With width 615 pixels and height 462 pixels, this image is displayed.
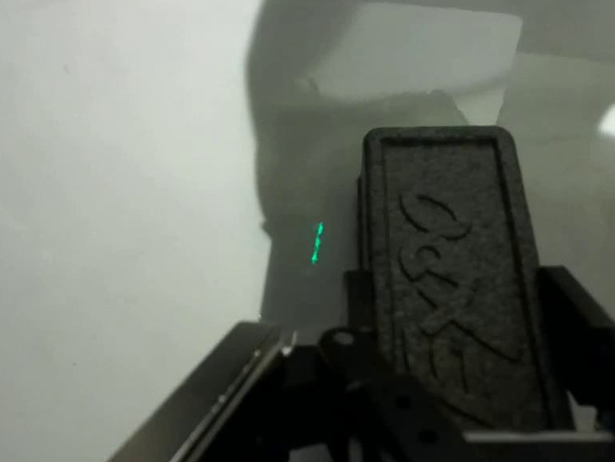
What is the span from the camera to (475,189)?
162mm

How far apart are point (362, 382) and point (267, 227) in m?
0.11

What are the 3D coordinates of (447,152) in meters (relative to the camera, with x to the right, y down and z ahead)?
(0.041, -0.023, 0.169)

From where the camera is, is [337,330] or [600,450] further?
[337,330]

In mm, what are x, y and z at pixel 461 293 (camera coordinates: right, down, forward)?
(40, 16, 146)

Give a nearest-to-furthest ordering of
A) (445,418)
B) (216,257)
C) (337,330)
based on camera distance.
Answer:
(445,418)
(337,330)
(216,257)

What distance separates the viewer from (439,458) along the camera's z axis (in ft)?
0.26

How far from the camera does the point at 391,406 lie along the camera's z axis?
0.09m

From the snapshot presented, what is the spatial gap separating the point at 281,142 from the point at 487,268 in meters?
0.10

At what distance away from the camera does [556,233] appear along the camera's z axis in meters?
0.20

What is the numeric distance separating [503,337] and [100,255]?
0.477 ft

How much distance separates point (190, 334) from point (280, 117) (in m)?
0.09

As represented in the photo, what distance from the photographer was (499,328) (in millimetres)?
140

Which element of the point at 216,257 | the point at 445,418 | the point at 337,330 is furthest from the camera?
the point at 216,257

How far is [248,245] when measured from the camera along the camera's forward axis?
0.683ft

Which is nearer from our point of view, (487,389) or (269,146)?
(487,389)

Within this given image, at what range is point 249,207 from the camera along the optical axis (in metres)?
0.22

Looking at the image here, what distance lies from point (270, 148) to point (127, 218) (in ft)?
0.19

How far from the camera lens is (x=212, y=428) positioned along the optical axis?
0.09 metres

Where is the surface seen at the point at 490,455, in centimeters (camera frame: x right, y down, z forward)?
(2.9, 3.5, 8.8)

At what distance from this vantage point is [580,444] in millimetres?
90

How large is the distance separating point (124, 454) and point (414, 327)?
76mm

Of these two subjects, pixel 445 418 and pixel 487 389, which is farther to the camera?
pixel 487 389
